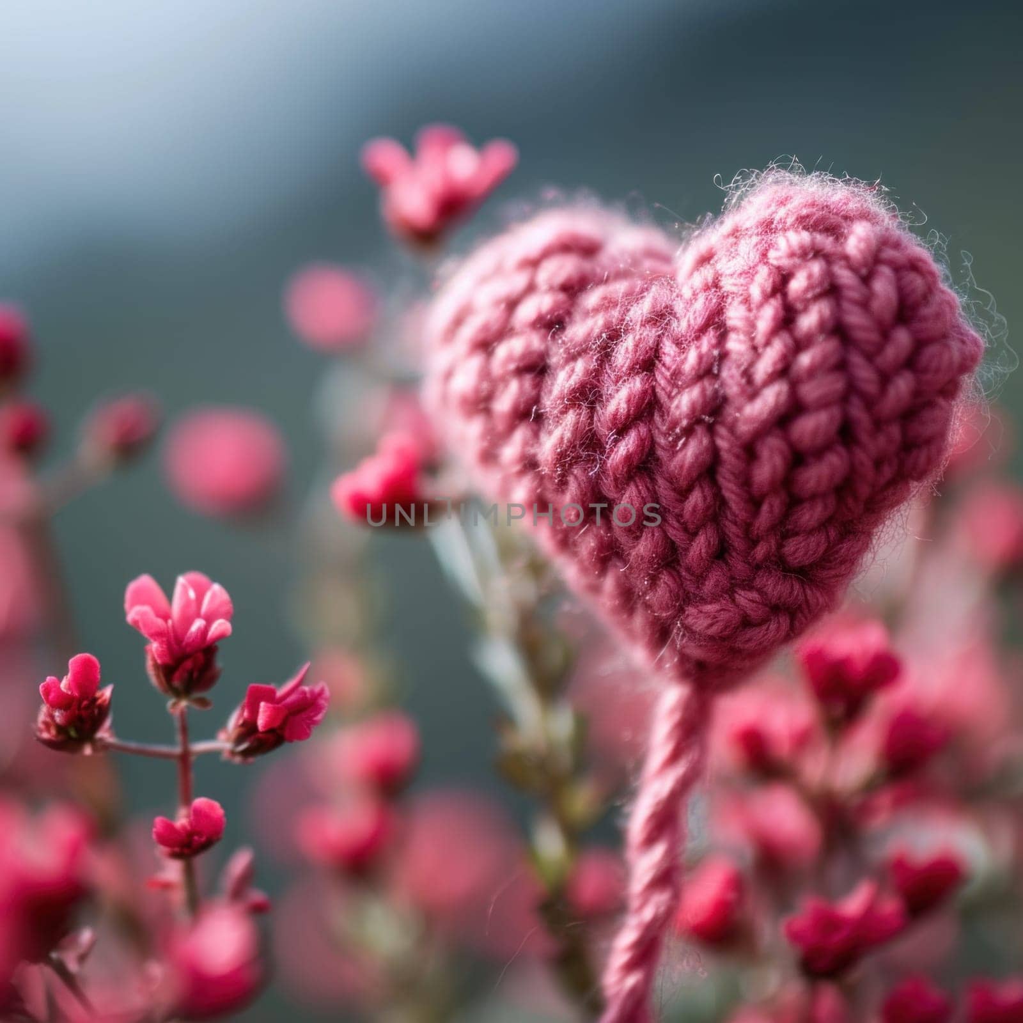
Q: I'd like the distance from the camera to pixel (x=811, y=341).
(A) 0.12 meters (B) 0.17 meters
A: A
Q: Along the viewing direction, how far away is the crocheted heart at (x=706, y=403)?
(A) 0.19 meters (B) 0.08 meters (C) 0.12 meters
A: C
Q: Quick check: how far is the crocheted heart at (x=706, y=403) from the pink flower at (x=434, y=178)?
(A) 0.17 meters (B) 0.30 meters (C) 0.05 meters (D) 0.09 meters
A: C
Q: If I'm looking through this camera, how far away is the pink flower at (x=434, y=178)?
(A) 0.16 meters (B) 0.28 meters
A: A
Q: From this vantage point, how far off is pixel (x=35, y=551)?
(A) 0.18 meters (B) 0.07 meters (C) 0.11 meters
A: A
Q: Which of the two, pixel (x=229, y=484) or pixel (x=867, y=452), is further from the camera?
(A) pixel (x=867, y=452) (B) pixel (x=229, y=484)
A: B
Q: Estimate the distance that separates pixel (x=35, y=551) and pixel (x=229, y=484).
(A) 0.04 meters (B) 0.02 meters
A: A
